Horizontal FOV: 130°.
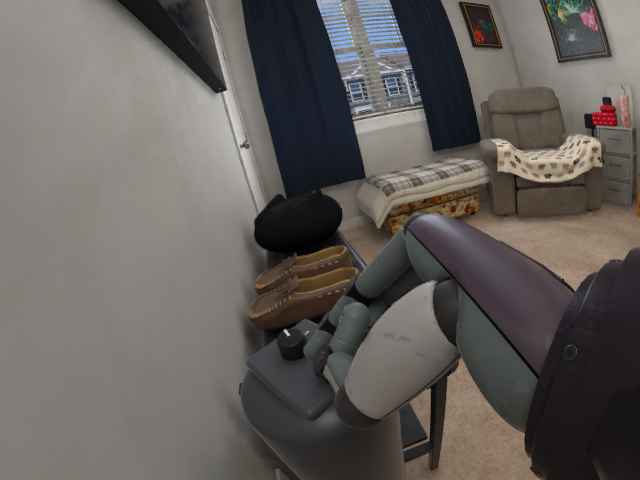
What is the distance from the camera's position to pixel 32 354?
100 mm

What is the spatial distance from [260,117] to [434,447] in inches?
94.34

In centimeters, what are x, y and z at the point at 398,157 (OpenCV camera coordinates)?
(73.0, -76.7, 248.6)

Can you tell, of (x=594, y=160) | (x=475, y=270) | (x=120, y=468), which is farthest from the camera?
(x=594, y=160)

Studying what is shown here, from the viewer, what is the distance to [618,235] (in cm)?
113.7

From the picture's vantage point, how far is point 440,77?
2.21 meters

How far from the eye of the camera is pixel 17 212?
0.11 metres

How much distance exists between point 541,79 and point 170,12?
3.46 m

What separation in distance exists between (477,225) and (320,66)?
1.78 metres

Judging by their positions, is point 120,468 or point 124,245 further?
point 124,245

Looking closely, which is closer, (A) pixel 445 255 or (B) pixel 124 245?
(A) pixel 445 255

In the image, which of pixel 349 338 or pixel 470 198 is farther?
pixel 470 198

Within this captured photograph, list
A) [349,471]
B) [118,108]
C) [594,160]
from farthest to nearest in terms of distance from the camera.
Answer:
[594,160] > [118,108] > [349,471]

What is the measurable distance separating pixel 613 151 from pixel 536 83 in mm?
1321

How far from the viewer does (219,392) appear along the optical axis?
0.36 meters

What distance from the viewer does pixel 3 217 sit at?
10.0cm

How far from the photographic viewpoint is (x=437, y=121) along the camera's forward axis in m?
2.34

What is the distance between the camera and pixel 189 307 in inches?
14.84

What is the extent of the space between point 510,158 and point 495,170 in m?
0.17

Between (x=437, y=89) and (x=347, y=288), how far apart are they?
8.930 feet

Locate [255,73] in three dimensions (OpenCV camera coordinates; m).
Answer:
(-0.513, -1.324, 1.943)

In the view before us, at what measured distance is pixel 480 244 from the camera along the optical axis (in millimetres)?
80

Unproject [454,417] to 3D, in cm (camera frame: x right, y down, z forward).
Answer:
(43.1, 56.9, 71.1)
